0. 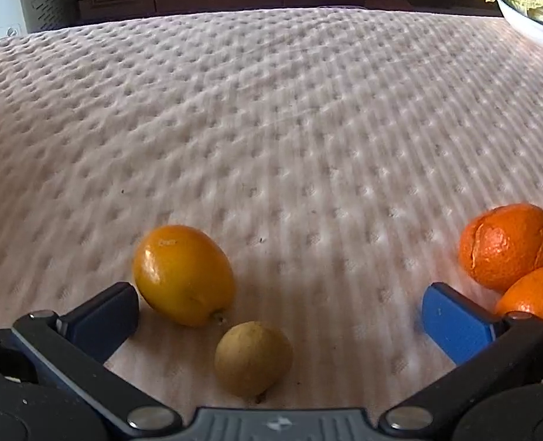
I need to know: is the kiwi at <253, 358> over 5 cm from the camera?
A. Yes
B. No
A.
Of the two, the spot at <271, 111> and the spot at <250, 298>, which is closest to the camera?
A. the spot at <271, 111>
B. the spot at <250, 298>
B.
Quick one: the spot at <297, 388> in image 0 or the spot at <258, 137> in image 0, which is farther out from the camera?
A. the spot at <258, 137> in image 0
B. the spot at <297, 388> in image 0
A.
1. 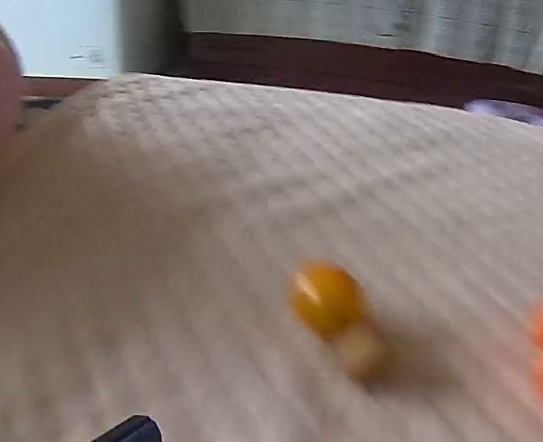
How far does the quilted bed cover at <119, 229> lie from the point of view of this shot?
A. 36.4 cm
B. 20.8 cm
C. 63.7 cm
A.
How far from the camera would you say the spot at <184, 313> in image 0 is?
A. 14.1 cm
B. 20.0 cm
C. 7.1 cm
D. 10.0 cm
A.
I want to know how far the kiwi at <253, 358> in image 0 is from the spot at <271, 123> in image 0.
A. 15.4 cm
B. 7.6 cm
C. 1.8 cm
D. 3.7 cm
A.
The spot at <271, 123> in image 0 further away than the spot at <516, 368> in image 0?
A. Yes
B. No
A.
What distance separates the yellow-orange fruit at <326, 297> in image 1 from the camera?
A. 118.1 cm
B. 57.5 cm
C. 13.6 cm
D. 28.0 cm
D.
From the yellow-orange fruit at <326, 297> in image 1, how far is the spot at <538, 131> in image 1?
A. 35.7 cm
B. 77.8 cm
A.
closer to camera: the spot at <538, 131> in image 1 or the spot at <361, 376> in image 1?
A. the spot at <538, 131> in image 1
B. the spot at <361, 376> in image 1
B.
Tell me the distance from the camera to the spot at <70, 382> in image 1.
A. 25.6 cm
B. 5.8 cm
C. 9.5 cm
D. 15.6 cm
A.
